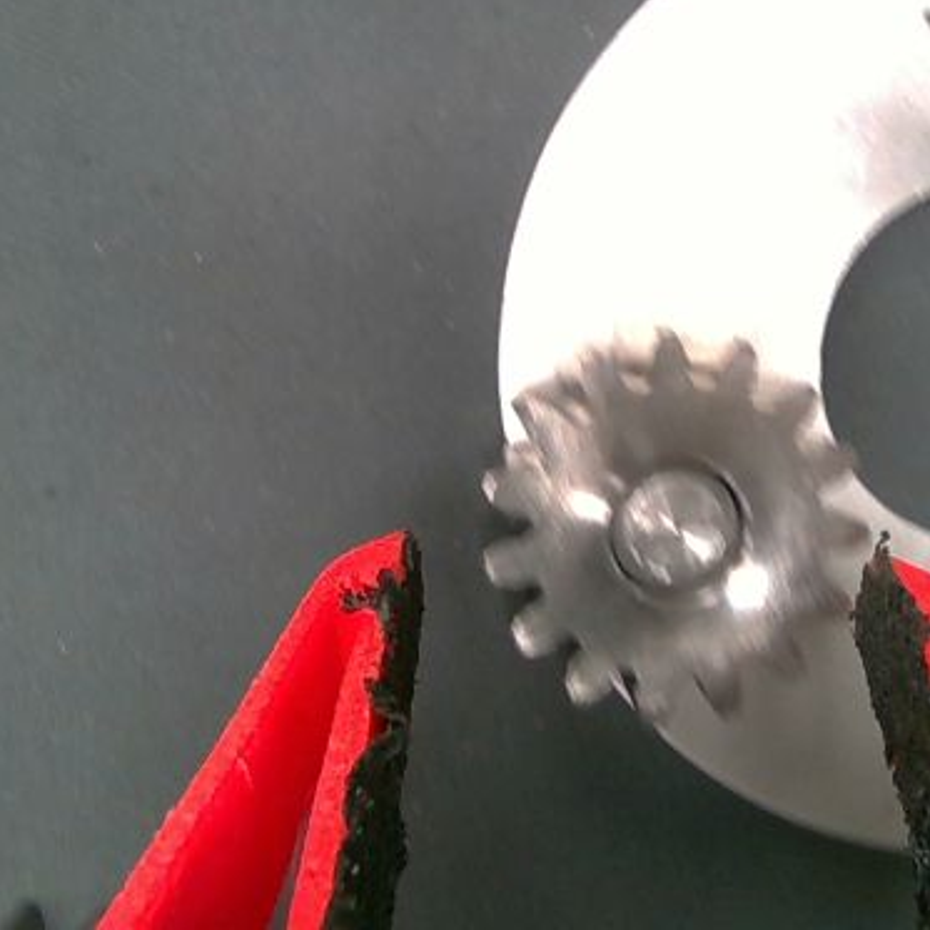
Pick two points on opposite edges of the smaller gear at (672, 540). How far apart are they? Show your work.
Real span ≈ 3.8 cm
Opposite edges: (626, 350), (712, 704)
Apparent span = sqrt((712 - 626)^2 + (704 - 350)^2) = 364 px
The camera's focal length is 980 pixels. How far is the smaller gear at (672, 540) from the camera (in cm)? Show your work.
Distance = focal length * real span / apparent span = 980 * 3.8 / 364 = 10.2 cm
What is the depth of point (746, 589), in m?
0.10
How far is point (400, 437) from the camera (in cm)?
13.7
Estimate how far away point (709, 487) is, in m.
0.10
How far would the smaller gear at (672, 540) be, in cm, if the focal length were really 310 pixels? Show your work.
Distance = focal length * real span / apparent span = 310 * 3.8 / 364 = 3.2 cm
